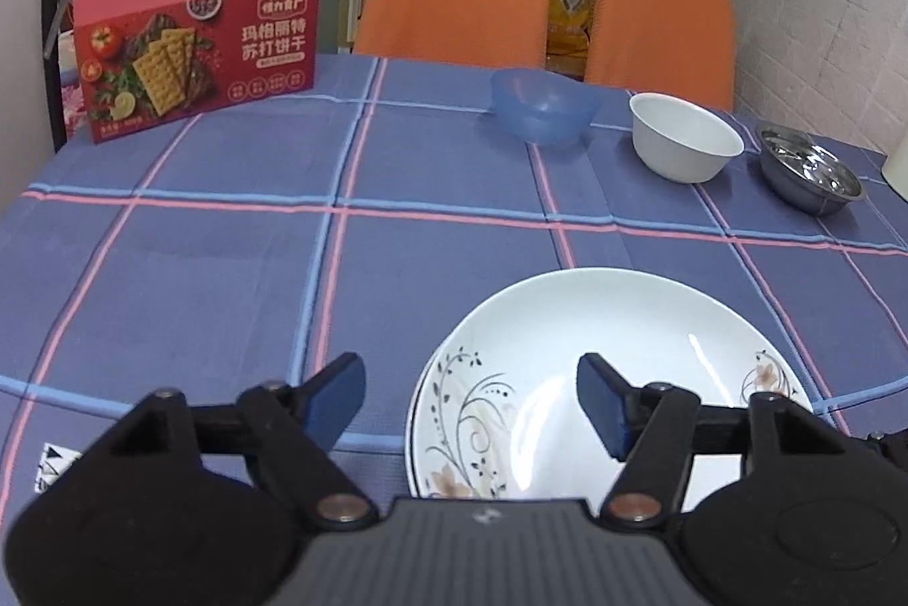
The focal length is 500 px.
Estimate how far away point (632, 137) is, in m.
0.476
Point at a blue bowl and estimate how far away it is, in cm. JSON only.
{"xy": [544, 121], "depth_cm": 40.0}
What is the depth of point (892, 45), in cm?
65.8
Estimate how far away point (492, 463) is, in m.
0.185
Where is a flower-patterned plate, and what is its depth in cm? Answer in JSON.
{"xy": [496, 422], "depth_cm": 20.0}
